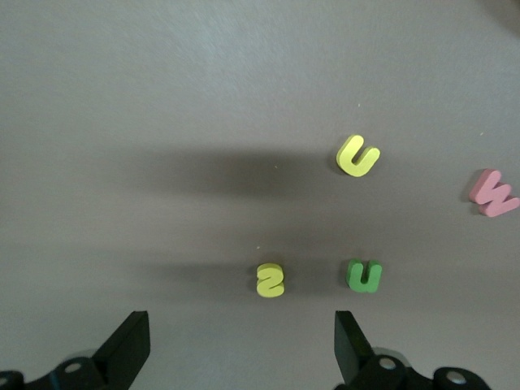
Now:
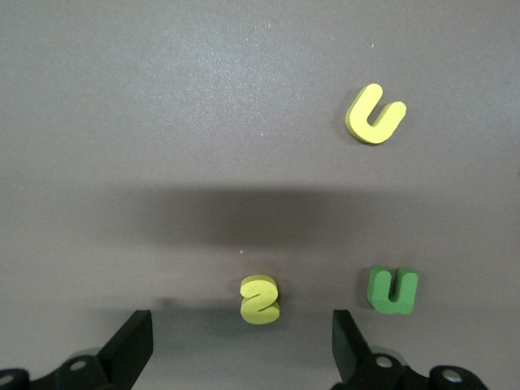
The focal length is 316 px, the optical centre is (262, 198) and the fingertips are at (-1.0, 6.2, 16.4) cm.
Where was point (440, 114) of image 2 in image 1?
[404, 156]
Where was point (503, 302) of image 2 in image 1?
[442, 285]
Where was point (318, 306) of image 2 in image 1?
[311, 285]
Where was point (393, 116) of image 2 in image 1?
[370, 158]
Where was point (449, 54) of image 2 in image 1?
[414, 114]
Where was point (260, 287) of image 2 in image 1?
[271, 272]
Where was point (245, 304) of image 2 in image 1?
[260, 284]
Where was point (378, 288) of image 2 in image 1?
[353, 274]
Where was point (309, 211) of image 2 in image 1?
[308, 219]
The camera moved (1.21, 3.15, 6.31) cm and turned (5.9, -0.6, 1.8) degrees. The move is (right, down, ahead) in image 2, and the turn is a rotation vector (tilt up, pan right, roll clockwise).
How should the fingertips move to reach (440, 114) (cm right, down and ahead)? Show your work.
Same point in image 1: (404, 156)
Lens distortion: small
With the camera's turn undone = (404, 156) rotated by (-5.9, 0.6, -1.8) degrees = (406, 184)
Parallax in y = 184 - 114 = 70 px
Pixels from centre = 184 - 198 = -14 px
Depth = (focal length * move down - pixels from centre * move ahead) / parallax = (316 * 3.15 - (-14) * 6.31) / 70 = (995.4 - (-88.34)) / 70 = 1083.74 / 70 = 15.5 cm
Right of the camera ≈ 8.9 cm
Down from the camera ≈ -4.2 cm
Offset = (right, down, depth) - fingertips = (8.9, -4.2, 15.5) - (-1.0, 6.2, 16.4) = (9.9, -10.4, -0.9) cm
Would the fingertips close on that exact spot? no
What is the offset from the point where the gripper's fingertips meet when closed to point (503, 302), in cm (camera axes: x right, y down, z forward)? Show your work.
Same point in image 1: (442, 285)
Lens distortion: small
With the camera's turn undone = (442, 285) rotated by (-5.9, 0.6, -1.8) degrees = (456, 316)
Parallax in x = 456 - 503 = -47 px
Pixels from centre = 456 - 262 = 194 px
Depth = (focal length * move right - pixels from centre * move ahead) / parallax = (316 * 1.21 - 194 * 6.31) / (-47) = (382.36 - 1224.14) / (-47) = -841.78 / (-47) = 17.9 cm
Right of the camera = (x - centre x) * depth / focal length = (503 - 262) * 17.9 / 316 = 13.7 cm
Down from the camera = (y - centre y) * depth / focal length = (302 - 198) * 17.9 / 316 = 5.9 cm
Offset = (right, down, depth) - fingertips = (13.7, 5.9, 17.9) - (-1.0, 6.2, 16.4) = (14.7, -0.3, 1.5) cm
Would the fingertips close on that exact spot? no
